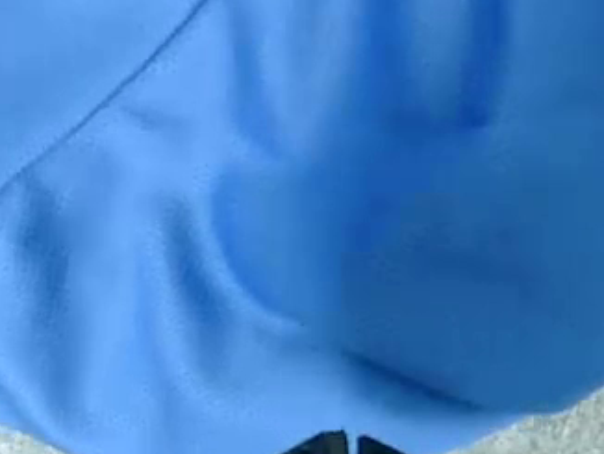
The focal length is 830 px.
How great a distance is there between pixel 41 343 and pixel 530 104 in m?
0.099

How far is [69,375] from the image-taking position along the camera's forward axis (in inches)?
6.25

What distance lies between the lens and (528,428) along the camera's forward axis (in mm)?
206

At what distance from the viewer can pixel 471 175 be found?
0.112 metres

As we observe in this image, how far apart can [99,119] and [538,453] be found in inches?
5.33

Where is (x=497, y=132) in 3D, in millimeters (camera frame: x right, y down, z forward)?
(26, -12, 109)

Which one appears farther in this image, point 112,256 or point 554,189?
point 112,256

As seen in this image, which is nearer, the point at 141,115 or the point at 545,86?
the point at 545,86

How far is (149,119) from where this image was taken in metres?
0.146

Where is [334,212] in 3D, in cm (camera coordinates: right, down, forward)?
(0.5, -0.2, 12.8)

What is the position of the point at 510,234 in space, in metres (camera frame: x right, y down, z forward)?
(0.028, 0.001, 0.112)

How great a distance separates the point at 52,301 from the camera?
0.511 feet

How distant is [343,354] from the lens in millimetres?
133

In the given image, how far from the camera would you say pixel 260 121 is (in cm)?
14.1

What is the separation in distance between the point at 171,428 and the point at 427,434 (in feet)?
0.162

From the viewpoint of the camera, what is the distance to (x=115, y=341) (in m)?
0.157

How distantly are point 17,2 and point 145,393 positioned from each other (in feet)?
0.223

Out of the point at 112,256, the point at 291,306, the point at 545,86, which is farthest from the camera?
the point at 112,256

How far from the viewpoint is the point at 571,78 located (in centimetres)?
10.6

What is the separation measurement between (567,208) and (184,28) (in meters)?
0.067

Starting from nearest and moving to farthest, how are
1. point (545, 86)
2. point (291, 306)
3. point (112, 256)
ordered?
point (545, 86), point (291, 306), point (112, 256)

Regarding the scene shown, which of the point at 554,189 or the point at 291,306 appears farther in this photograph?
the point at 291,306
